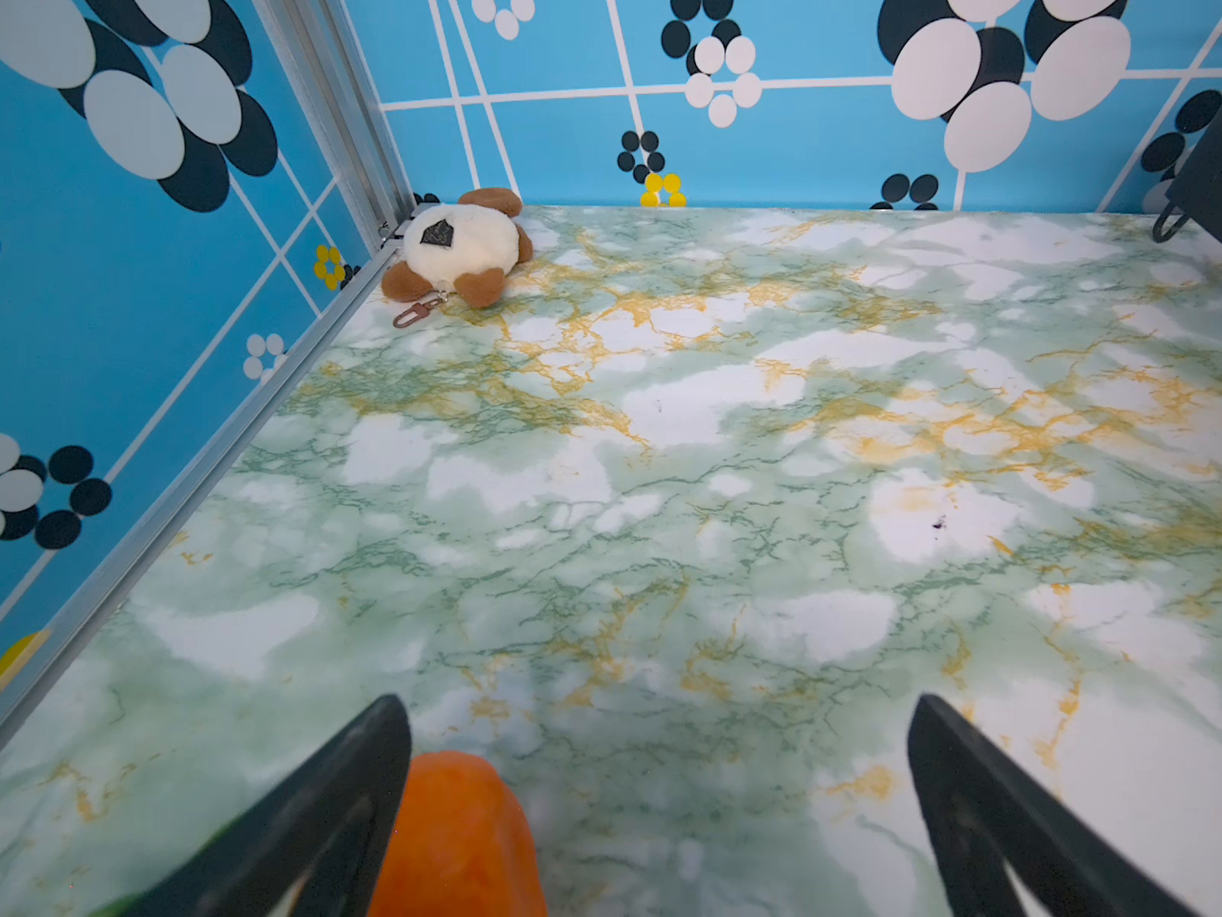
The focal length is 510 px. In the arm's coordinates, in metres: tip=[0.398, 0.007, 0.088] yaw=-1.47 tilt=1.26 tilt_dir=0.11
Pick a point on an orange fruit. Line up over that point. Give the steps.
Orange fruit: pixel (463, 851)
Going straight down, the gripper lands at: (657, 819)
Gap right in the picture ≈ -0.040 m
Gap up in the picture ≈ -0.014 m
Picture right, in the arm's axes = (cos(yaw), sin(yaw)) = (cos(-1.47), sin(-1.47)) = (0.101, -0.995)
Picture up, in the arm's axes = (-sin(yaw), cos(yaw)) = (0.995, 0.101)
Move = gap right * picture right + gap up * picture up = -0.040 * (0.101, -0.995) + (-0.014) * (0.995, 0.101) = (-0.018, 0.038) m
Target = tip + move = (0.398, 0.007) + (-0.018, 0.038) = (0.380, 0.045) m
Distance to move = sqrt((-0.018)^2 + 0.038^2) = 0.042 m
Lined up to begin with (within 0.02 m)? 0.042 >= 0.02, so no
